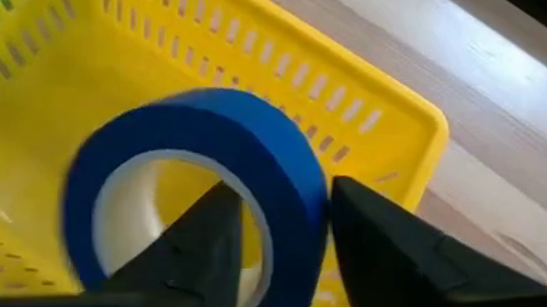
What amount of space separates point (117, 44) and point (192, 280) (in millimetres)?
150

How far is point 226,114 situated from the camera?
9.6 cm

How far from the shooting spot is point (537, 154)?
8.57 inches

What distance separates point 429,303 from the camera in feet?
0.210

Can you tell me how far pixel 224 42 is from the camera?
16.6 cm

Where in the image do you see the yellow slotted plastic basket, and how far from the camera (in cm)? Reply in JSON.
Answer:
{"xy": [213, 72], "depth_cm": 18.1}

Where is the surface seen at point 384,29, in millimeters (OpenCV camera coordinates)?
(55, -61, 226)

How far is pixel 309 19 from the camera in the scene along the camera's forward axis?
220mm

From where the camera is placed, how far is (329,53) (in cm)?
14.7

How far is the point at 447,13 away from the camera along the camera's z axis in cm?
23.7

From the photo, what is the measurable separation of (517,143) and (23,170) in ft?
0.690

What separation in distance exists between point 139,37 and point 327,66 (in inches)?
3.31

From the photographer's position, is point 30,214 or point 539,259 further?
point 539,259

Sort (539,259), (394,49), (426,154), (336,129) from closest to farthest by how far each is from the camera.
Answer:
(426,154) < (336,129) < (539,259) < (394,49)

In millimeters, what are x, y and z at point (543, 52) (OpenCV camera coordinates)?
(138, -52, 240)

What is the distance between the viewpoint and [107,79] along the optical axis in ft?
0.597

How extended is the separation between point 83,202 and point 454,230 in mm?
149

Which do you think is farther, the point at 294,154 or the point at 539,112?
the point at 539,112
